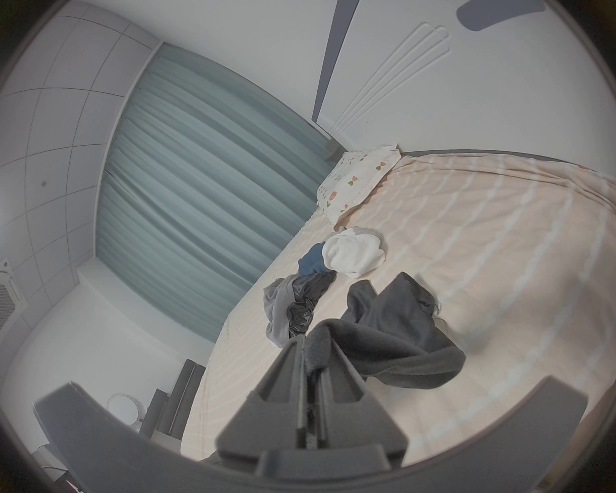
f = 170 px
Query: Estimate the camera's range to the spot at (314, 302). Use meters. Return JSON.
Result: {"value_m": 0.535}
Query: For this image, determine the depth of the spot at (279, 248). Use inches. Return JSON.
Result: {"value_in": 71.2}
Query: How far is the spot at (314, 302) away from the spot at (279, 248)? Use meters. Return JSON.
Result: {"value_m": 1.323}
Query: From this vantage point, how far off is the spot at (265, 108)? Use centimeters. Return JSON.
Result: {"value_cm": 124.6}
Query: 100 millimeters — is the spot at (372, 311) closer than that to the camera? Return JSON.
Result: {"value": false}
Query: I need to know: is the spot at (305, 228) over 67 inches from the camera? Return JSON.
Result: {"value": false}
